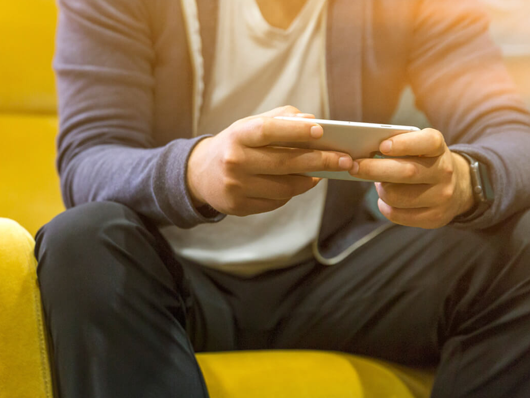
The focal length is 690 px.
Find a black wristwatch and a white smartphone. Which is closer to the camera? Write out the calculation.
Black wristwatch: pixel (477, 189), depth ≈ 72.6 cm
White smartphone: pixel (346, 140), depth ≈ 59.4 cm
Comparison: 59.4 < 72.6
Closer to the camera: white smartphone
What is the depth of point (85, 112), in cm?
76.5
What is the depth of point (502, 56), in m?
0.817
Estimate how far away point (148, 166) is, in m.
0.685
